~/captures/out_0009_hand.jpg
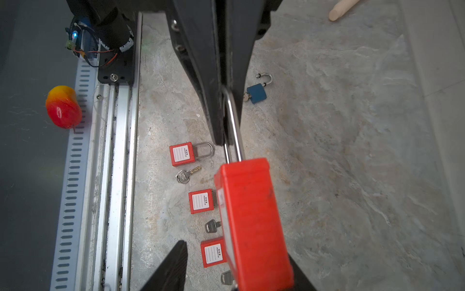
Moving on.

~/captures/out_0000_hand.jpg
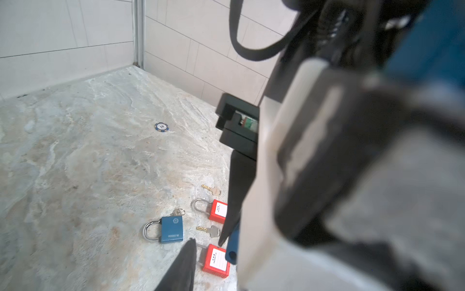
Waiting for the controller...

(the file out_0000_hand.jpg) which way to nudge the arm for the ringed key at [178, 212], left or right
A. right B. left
B
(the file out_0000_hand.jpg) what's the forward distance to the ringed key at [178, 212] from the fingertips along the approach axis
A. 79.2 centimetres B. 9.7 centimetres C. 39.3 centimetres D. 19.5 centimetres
D
